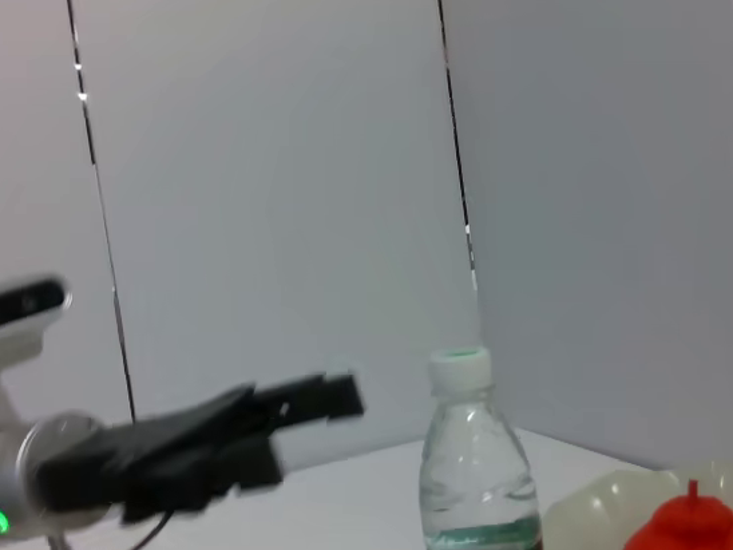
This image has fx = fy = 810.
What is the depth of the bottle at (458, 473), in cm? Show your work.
True size ≈ 5.5 cm
Edge pixels: (420, 478), (529, 466)
Size in the image = √((529 − 420)² + (478 − 466)²) = 110 px
Distance from the camera = focal length × true size / size in the image = 810 × 5.5 / 110 = 40.5 cm
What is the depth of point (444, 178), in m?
0.921
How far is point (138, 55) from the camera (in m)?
0.794
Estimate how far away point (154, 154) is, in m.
0.804
